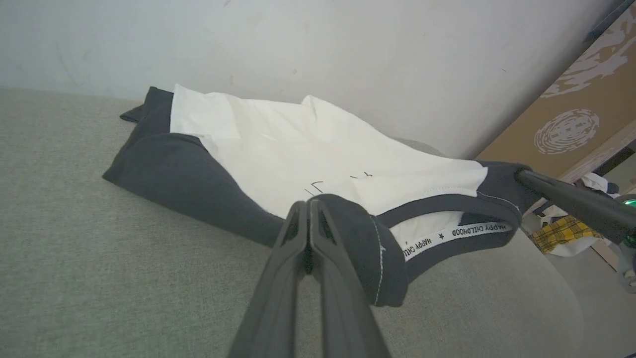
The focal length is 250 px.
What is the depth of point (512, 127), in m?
0.82
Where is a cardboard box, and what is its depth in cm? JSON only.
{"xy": [573, 130], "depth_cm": 68.8}
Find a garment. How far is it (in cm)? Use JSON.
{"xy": [226, 155], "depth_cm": 28.8}
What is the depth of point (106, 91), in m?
0.42
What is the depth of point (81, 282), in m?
0.16
